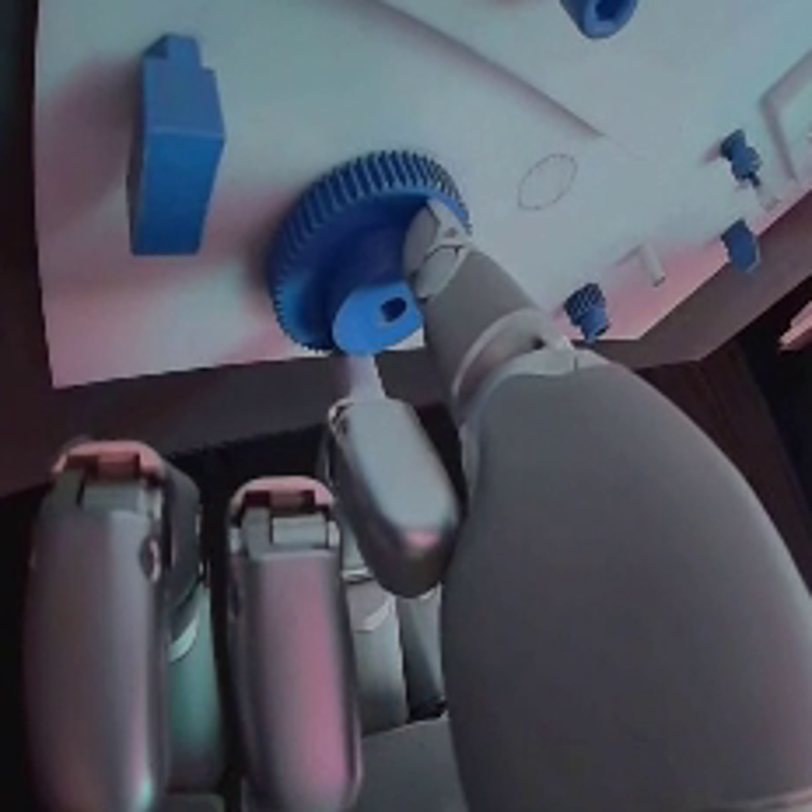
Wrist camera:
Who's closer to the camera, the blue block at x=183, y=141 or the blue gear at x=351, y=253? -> blue block
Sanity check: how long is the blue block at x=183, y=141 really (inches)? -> 1.2
